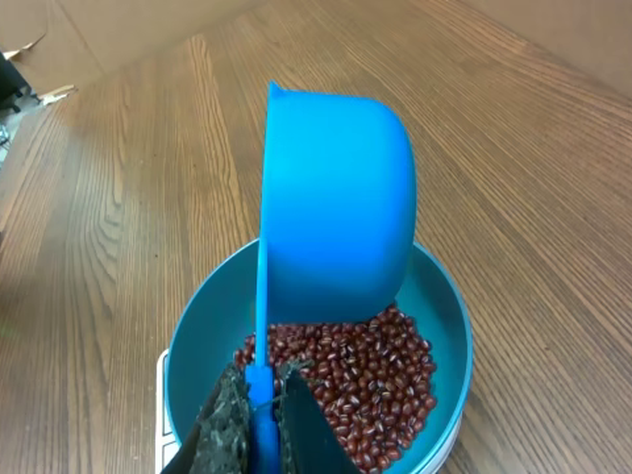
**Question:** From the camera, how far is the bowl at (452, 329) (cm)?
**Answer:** 23.5 centimeters

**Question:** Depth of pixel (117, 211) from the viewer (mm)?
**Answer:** 534 millimeters

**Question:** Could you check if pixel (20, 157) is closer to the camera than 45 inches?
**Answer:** yes

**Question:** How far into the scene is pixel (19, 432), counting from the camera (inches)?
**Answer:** 14.1 inches

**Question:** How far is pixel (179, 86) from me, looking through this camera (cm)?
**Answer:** 72.3 centimeters

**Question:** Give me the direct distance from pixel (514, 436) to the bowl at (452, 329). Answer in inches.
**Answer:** 3.6 inches

